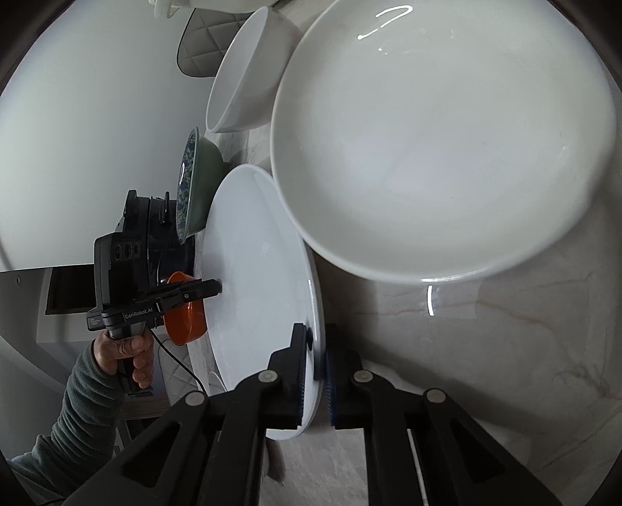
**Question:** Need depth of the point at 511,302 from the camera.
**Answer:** 7.6 cm

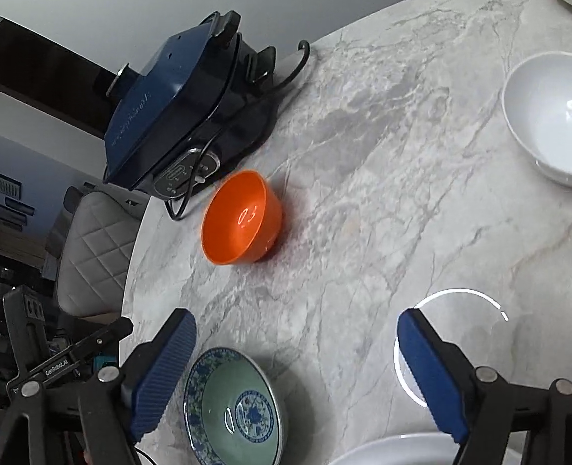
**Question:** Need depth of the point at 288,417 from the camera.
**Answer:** 26.2 cm

